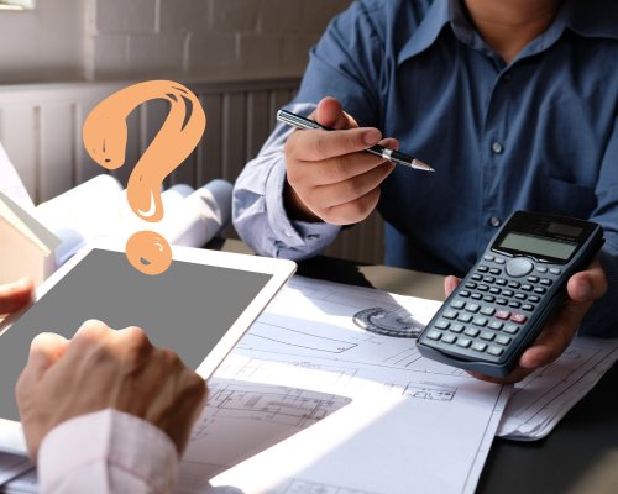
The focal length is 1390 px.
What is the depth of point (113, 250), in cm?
98.2
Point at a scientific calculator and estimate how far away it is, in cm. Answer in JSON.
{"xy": [511, 293], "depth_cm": 101.7}
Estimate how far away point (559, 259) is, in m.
1.029
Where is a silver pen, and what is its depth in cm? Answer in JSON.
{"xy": [371, 150], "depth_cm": 106.1}
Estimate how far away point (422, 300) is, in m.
1.149
